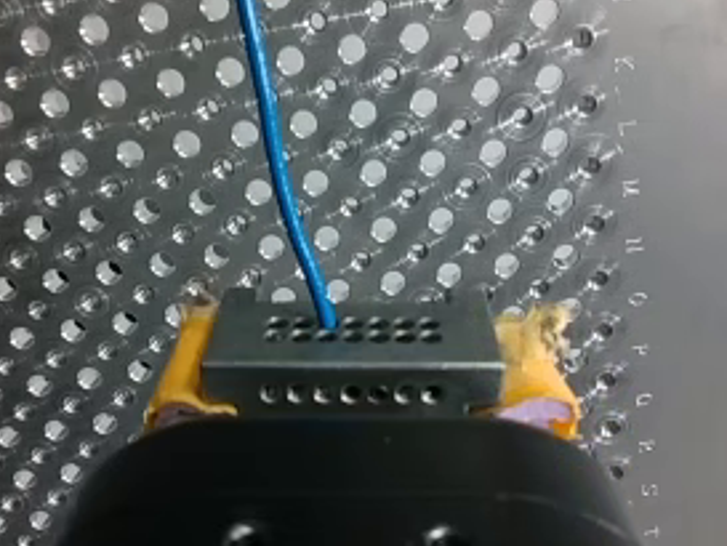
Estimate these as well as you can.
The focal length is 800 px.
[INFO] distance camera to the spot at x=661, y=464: 12 in
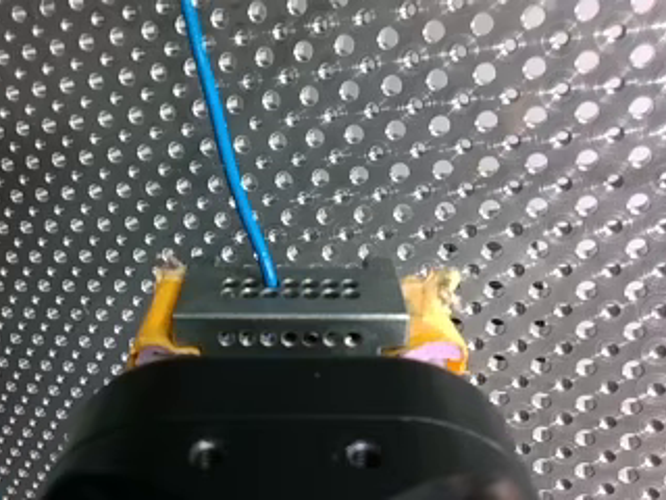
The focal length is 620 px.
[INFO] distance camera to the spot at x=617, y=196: 11 in
